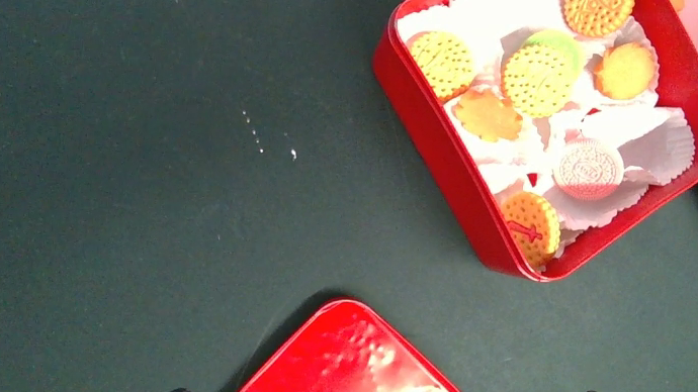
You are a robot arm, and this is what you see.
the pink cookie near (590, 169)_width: 4.4 cm.
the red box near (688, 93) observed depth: 30.2 cm.
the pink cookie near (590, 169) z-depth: 30.1 cm.
